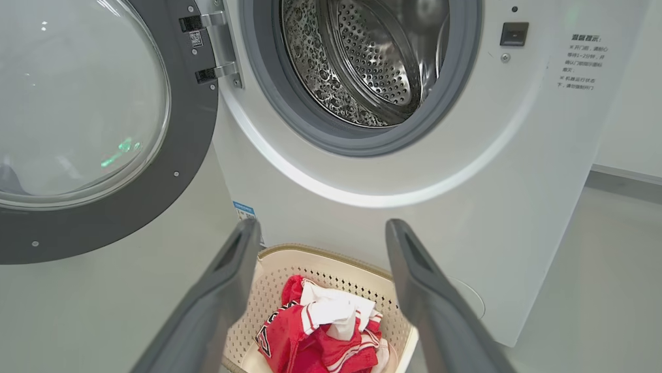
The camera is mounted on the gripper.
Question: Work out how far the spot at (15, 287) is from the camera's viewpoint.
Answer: 68.5 cm

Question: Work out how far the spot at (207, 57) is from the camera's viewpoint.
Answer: 45.6 cm

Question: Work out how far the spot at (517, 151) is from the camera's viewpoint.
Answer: 33.7 cm

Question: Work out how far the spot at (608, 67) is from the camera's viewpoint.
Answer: 26.9 cm

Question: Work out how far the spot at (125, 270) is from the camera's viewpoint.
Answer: 71.5 cm

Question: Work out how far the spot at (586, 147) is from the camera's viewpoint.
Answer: 30.5 cm

